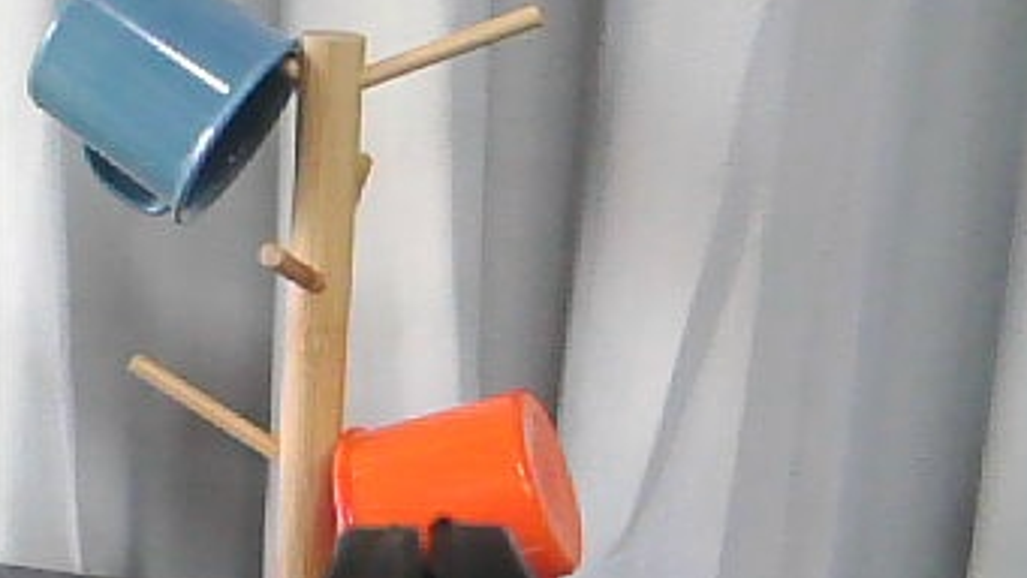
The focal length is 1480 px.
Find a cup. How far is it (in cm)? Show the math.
Location: (158, 70)
Edge pixels: (53, 24), (253, 146)
Apparent size = √((253 − 53)² + (146 − 24)²) = 234 px
Physical size ≈ 7.7 cm
Distance = focal length × physical size / apparent size = 1480 × 7.7 / 234 = 48.7 cm
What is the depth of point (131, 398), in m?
0.710
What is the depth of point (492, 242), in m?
0.647
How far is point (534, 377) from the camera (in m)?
0.671
